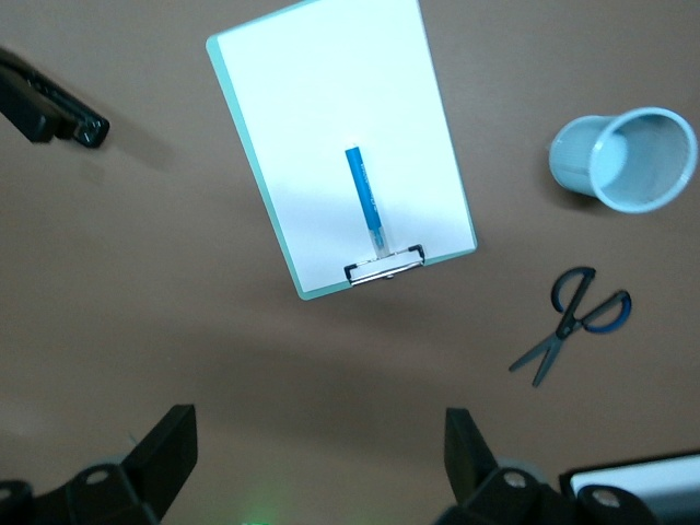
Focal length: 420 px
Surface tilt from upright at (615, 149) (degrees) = 78
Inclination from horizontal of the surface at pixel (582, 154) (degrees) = 88
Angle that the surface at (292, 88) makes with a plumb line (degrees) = 90
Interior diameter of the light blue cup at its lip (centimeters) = 8.2
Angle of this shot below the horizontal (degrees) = 74
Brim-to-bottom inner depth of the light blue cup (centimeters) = 9.1
